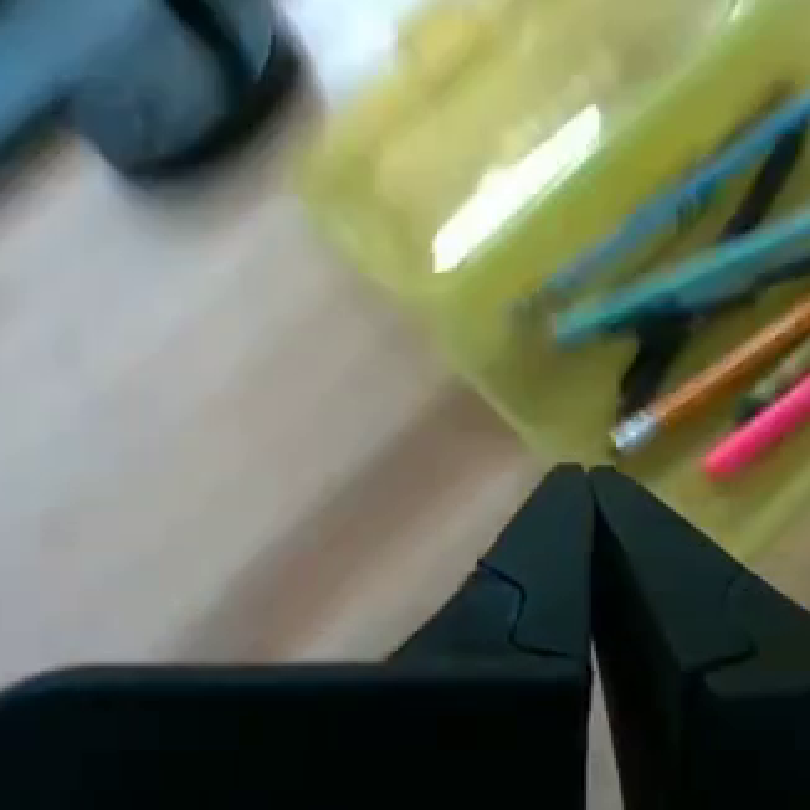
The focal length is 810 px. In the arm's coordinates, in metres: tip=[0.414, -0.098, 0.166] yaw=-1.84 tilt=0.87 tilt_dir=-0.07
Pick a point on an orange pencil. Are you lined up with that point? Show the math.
Orange pencil: at (741, 366)
Going straight down, the gripper lands at: (680, 678)
Error right in the image: about 0.031 m
Error up in the image: about 0.099 m
Image right, in the arm's axes = (cos(yaw), sin(yaw)) = (cos(-1.84), sin(-1.84)) = (-0.266, -0.964)
Image up, in the arm's axes = (-sin(yaw), cos(yaw)) = (0.964, -0.266)
Move = error right * image right + error up * image up = 0.031 * (-0.266, -0.964) + 0.099 * (0.964, -0.266) = (0.087, -0.056) m
New position = tip + move = (0.414, -0.098) + (0.087, -0.056) = (0.501, -0.154) m
Distance to move = sqrt(0.087^2 + (-0.056)^2) = 0.103 m
Lined up (within 0.02 m)? 0.103 >= 0.02, so no
